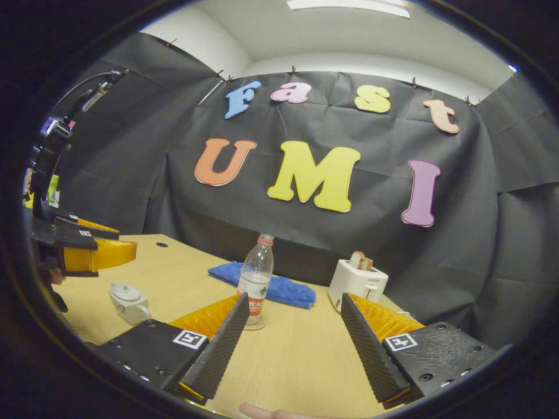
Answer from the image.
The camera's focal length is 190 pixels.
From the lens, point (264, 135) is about 37 in away.
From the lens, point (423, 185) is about 23 in away.
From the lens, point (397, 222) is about 24 in away.
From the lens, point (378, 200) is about 26 in away.
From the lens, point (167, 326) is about 3 in away.
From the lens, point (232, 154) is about 38 in away.
